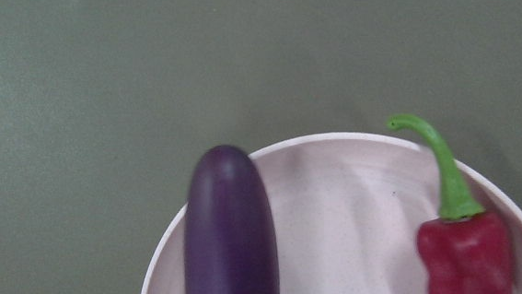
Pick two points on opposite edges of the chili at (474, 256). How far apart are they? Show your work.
Physical size ~ 4.0 cm
Edge pixels: (424, 262), (513, 252)
Size in the image = sqrt((513 - 424)**2 + (262 - 252)**2) = 90 px
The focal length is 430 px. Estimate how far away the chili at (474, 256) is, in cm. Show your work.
Depth = focal length * physical size / size in the image = 430 * 4.0 / 90 = 19.1 cm
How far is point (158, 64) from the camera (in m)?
0.230
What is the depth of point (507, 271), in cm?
18.9
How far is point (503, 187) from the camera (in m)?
0.209
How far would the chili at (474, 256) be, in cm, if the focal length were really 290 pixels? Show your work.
Depth = focal length * physical size / size in the image = 290 * 4.0 / 90 = 12.9 cm
